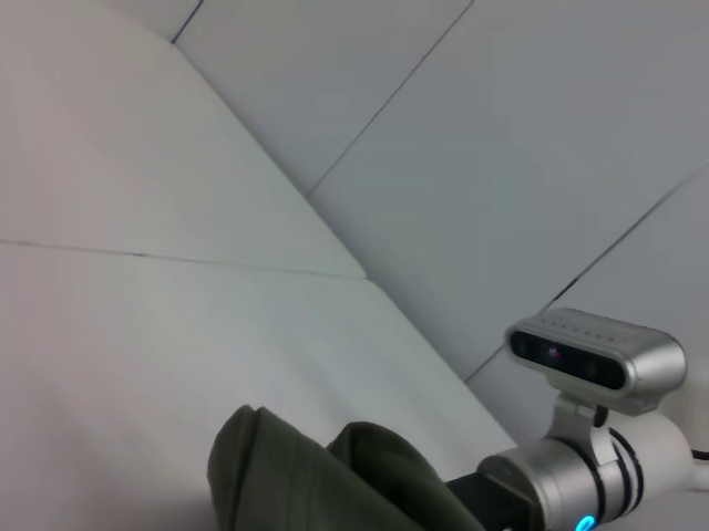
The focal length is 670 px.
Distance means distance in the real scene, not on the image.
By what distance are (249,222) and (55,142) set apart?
25.7 cm

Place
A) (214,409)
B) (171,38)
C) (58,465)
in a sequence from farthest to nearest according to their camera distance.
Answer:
(171,38) → (214,409) → (58,465)

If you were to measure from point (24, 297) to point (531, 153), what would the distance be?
72.2cm

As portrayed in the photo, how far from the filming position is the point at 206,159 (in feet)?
2.959

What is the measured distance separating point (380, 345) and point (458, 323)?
0.212m

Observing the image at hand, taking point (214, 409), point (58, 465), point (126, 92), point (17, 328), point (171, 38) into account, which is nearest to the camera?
point (58, 465)

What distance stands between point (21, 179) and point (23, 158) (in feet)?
0.118

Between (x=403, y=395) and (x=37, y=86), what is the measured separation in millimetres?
511

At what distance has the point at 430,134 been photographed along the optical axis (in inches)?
40.54

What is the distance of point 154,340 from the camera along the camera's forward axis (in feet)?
1.682

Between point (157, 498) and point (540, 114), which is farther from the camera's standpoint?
point (540, 114)

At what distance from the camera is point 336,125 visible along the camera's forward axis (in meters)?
1.101

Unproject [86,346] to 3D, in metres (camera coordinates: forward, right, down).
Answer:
(0.454, -0.174, 0.051)

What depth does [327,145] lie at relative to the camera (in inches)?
43.59

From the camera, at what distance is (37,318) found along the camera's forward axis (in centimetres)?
44.1

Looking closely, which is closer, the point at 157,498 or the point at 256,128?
the point at 157,498

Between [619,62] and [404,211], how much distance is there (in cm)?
35.9

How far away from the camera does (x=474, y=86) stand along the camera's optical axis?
1.001m

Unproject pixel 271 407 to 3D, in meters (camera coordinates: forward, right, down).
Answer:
(0.556, -0.062, 0.113)

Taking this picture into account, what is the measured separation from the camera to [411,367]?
849 millimetres

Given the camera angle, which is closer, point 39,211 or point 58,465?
point 58,465

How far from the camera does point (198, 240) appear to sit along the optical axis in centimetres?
69.8

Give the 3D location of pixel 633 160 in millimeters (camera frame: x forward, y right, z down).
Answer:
(904, 379, -146)
